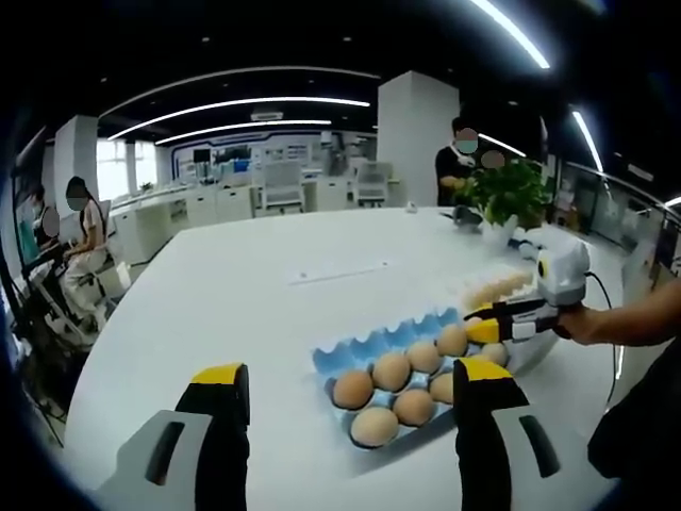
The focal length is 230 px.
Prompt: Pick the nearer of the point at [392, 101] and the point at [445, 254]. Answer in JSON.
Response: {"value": "point at [445, 254]"}

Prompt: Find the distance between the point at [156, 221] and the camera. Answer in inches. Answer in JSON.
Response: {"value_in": 92.0}

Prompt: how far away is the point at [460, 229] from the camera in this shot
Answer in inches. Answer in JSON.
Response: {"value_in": 34.1}

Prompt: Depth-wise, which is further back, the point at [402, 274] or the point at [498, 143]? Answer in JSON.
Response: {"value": "point at [498, 143]"}

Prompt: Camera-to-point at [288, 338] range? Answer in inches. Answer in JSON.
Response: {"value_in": 12.4}

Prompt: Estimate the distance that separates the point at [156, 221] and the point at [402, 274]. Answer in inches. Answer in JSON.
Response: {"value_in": 134.7}

